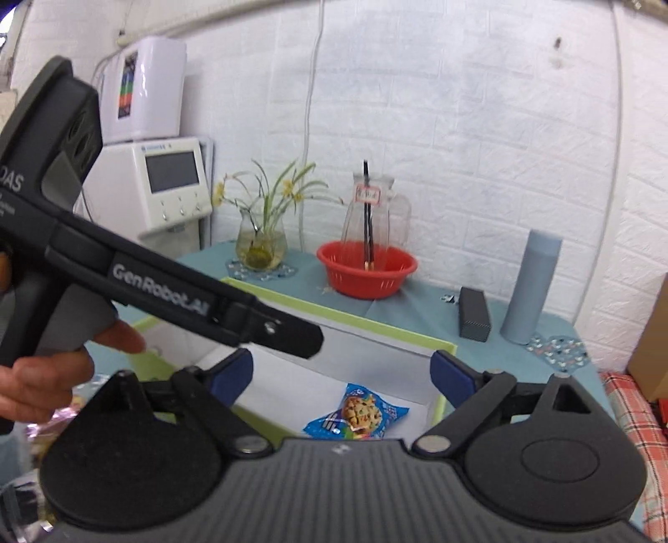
**Question:** Identify the one closer to the camera: the point at (449, 139) or the point at (99, 264).
**Answer:** I'd say the point at (99, 264).

**Question:** What's the z-distance of the point at (354, 50) from the camera? [centimetres]
**Answer:** Roughly 54.1 cm.

**Question:** What is the depth value of the point at (416, 148)? [centimetres]
**Answer:** 57.5 cm, roughly.

**Question:** distance from camera to the point at (398, 71)? [centimetres]
**Answer:** Somewhere near 52.9 cm.

**Question:** How long would a straight line from the point at (354, 50) to the point at (398, 71) be? [centimetres]
**Answer:** The distance is about 11.3 cm.

**Question:** The point at (390, 156) — depth? [centimetres]
**Answer:** That's 60.1 cm.

**Question:** Could you estimate how far the point at (417, 244) is from the camera? [centimetres]
**Answer:** About 64.3 cm.

